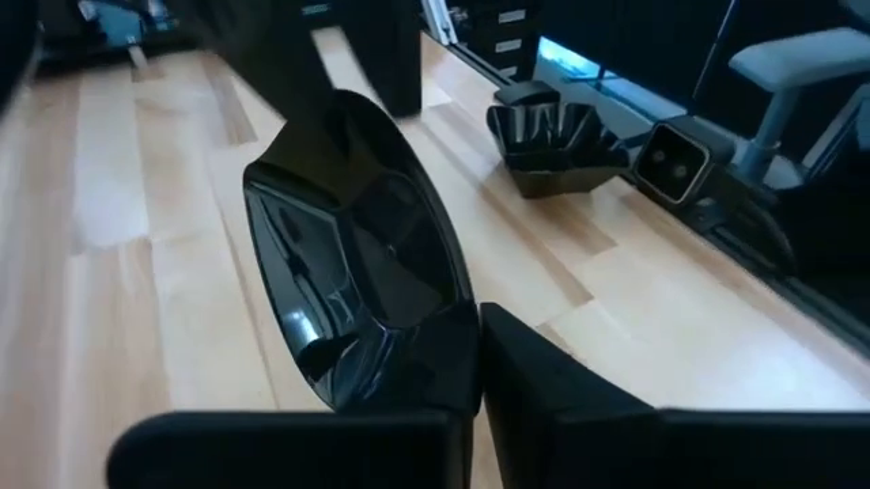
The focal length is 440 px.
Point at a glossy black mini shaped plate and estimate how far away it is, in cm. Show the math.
Location: (563, 151)
Edge pixels: (501, 152), (621, 146)
Size in pixels = sqrt((621 - 501)^2 + (152 - 146)^2) = 120 px
Physical size: about 8.7 cm
Depth = focal length * physical size / size in pixels = 440 * 8.7 / 120 = 31.9 cm
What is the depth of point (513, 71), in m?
0.69
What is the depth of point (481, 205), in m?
0.31
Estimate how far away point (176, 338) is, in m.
0.23
